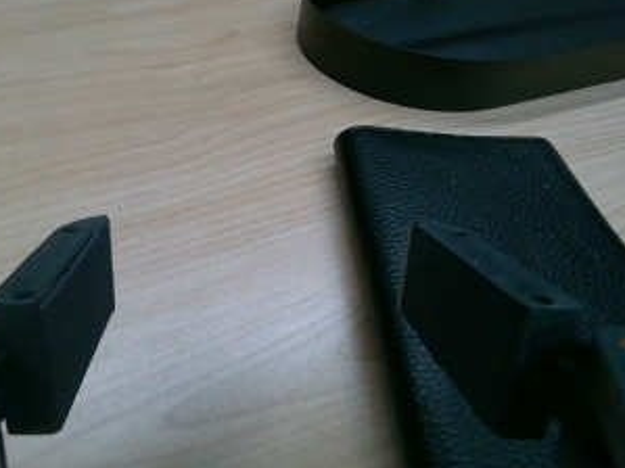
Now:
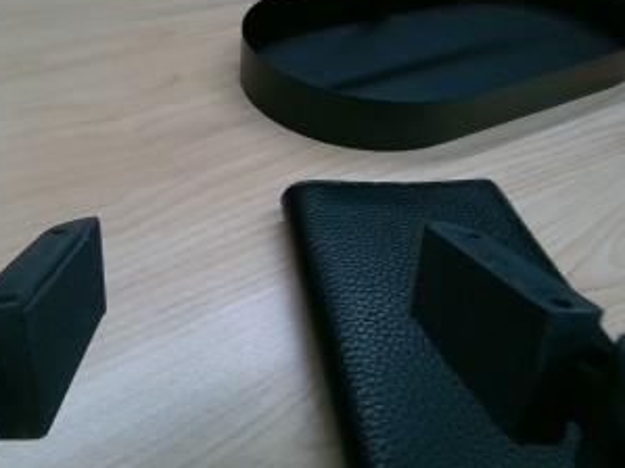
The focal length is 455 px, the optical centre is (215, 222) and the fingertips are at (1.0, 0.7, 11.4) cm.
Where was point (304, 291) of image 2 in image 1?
[354, 226]
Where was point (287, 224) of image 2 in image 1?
[339, 167]
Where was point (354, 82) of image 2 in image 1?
[412, 44]
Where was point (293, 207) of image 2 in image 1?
[346, 151]
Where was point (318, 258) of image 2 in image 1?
[369, 192]
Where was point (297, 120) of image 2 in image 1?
[352, 76]
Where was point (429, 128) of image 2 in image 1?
[486, 90]
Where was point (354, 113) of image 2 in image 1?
[410, 71]
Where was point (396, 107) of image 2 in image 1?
[454, 65]
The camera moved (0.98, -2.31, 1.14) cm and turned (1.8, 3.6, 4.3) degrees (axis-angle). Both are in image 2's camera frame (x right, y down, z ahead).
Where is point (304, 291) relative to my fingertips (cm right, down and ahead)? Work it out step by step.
In image 1: (354, 226)
Lens distortion: small
Without the rotation = (354, 226) rotated by (-1.8, -3.6, -4.3) degrees = (324, 231)
Parallax in y = 231 - 291 = -60 px
Pixels from centre = 231 - 222 = 9 px
Depth = (focal length × move down - pixels from centre × move ahead) / parallax = (455 × (-2.31) - 9 × 1.14) / (-60) = (-1051.05 - 10.26) / (-60) = -1061.31 / (-60) = 17.7 cm
Right of the camera = (x - centre x) × depth / focal length = (304 - 215) × 17.7 / 455 = 3.5 cm
Down from the camera = (y - centre y) × depth / focal length = (291 - 222) × 17.7 / 455 = 2.7 cm
From the fingertips = (right, down, depth) - fingertips = (3.5, 2.7, 17.7) - (1.0, 0.7, 11.4) = (2.5, 2.0, 6.3) cm
Would closing now pinch that exact spot? no
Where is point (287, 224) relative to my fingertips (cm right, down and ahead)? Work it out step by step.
In image 1: (339, 167)
Lens distortion: small
Without the rotation = (339, 167) rotated by (-1.8, -3.6, -4.3) degrees = (305, 174)
Parallax in y = 174 - 224 = -50 px
Pixels from centre = 174 - 222 = -48 px
Depth = (focal length × move down - pixels from centre × move ahead) / parallax = (455 × (-2.31) - (-48) × 1.14) / (-50) = (-1051.05 - (-54.72)) / (-50) = -996.33 / (-50) = 19.9 cm
Right of the camera = (x - centre x) × depth / focal length = (287 - 215) × 19.9 / 455 = 3.1 cm
Down from the camera = (y - centre y) × depth / focal length = (224 - 222) × 19.9 / 455 = 0.1 cm
From the fingertips = (right, down, depth) - fingertips = (3.1, 0.1, 19.9) - (1.0, 0.7, 11.4) = (2.1, -0.6, 8.5) cm
Would closing now pinch that exact spot? no
